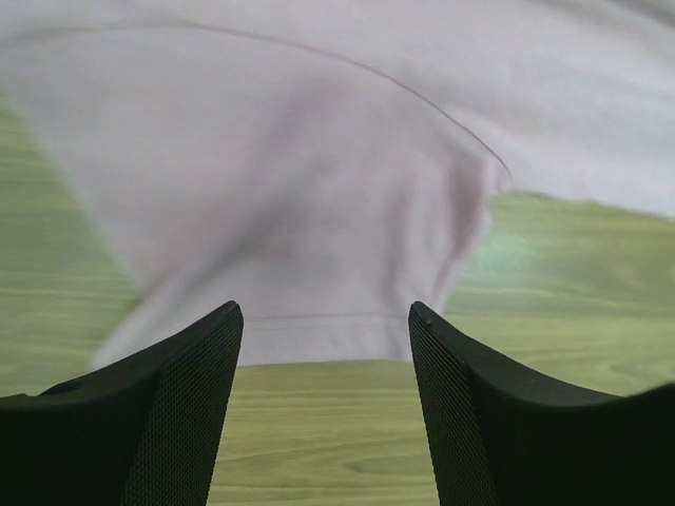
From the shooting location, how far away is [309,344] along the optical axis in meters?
0.212

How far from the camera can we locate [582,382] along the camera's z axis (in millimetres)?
257

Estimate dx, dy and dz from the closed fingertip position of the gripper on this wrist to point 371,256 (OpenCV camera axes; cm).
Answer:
(2.2, -1.9, 5.1)

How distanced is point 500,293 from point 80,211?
0.674ft

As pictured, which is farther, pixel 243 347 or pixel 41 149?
pixel 243 347

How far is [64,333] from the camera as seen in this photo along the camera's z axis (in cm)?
19.1

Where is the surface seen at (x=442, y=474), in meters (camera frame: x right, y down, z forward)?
(0.025, 0.054, 0.101)

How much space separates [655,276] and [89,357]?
0.308m

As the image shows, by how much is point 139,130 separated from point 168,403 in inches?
4.86

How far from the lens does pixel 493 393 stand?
0.068m

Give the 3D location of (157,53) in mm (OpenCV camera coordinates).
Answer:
(-70, -79, 157)

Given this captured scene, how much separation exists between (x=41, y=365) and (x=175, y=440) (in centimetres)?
15.0

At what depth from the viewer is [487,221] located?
0.203m

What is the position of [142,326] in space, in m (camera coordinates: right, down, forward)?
(-0.093, 0.032, 0.194)

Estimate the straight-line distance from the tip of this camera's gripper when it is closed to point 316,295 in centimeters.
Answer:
5.4

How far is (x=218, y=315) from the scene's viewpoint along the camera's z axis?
0.410 feet

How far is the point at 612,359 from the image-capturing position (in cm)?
25.4

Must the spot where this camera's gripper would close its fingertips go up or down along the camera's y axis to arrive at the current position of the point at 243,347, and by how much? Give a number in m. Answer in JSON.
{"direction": "down", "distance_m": 0.026}

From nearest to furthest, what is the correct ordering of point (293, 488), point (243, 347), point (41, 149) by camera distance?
point (41, 149) → point (243, 347) → point (293, 488)

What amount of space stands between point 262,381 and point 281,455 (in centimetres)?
5.4

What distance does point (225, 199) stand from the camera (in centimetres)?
18.1

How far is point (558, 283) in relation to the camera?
0.226 meters

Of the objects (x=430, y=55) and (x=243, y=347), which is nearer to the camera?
(x=430, y=55)

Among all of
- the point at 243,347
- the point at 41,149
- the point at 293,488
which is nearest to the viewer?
the point at 41,149

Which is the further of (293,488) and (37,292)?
(293,488)

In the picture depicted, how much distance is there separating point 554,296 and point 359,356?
114 millimetres

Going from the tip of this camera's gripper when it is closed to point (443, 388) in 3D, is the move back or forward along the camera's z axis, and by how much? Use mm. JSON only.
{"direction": "back", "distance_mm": 50}
